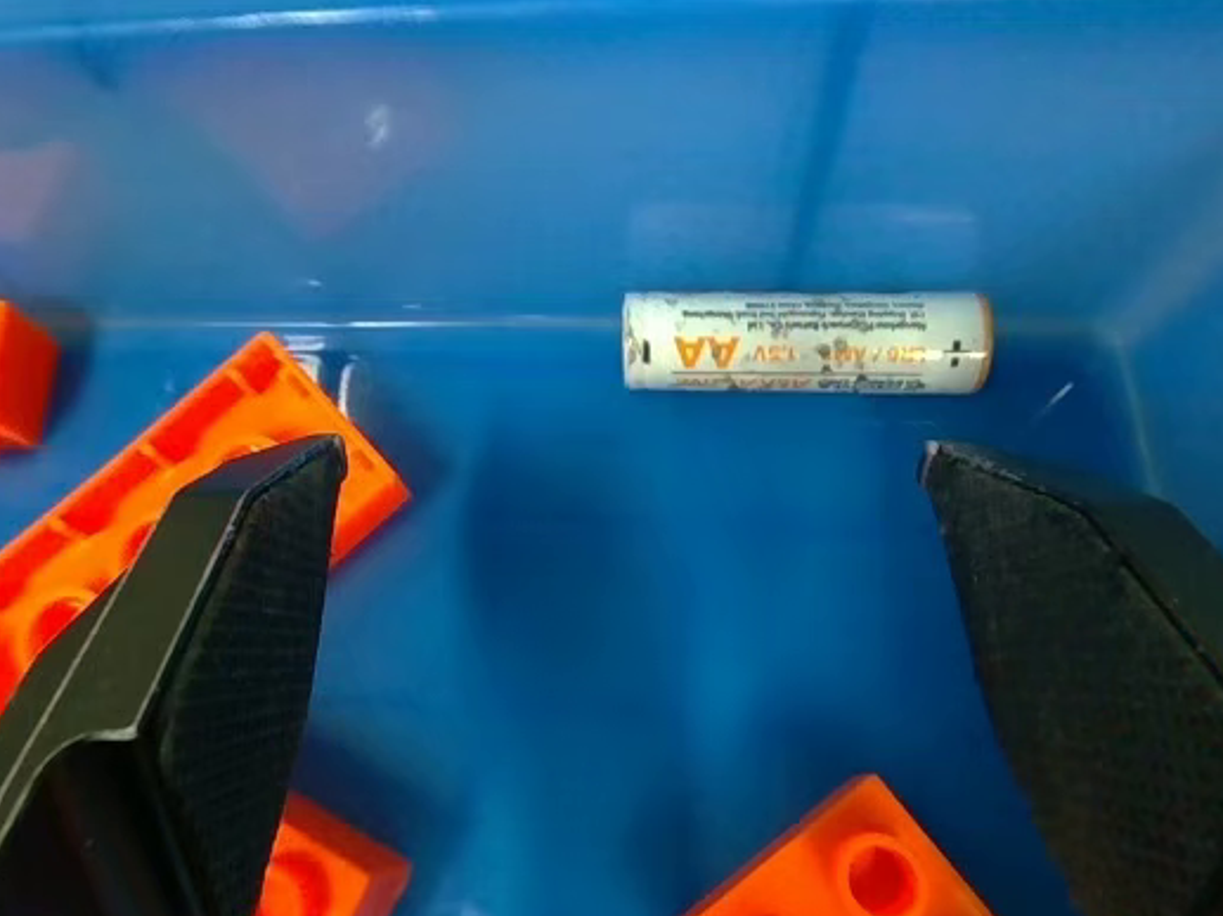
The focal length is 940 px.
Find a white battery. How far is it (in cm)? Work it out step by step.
Position in the image: (689, 342)
Opposite edges: (623, 344), (992, 344)
Size in pixels = 992 - 623 = 369 px
True size ~ 4.9 cm
Distance from the camera = focal length * true size / size in pixels = 940 * 4.9 / 369 = 12.5 cm
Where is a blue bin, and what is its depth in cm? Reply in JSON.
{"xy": [646, 618], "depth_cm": 12.5}
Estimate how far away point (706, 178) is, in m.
0.11
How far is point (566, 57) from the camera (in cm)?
9.7
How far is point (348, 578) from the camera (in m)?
0.13
